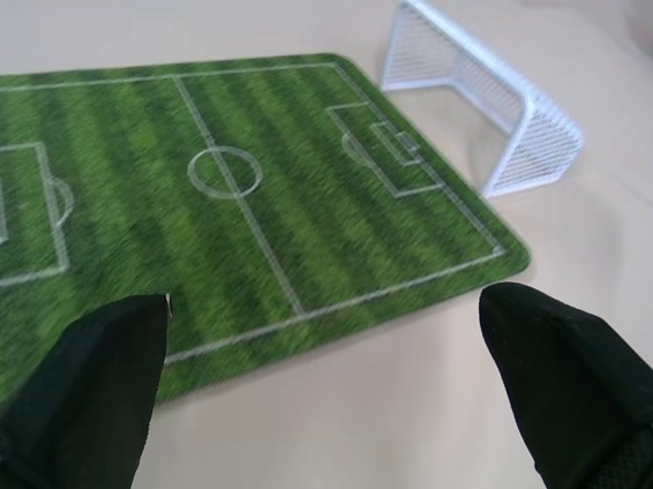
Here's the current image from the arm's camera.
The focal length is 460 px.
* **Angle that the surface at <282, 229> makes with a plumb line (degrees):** 90
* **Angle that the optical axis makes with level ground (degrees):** 46
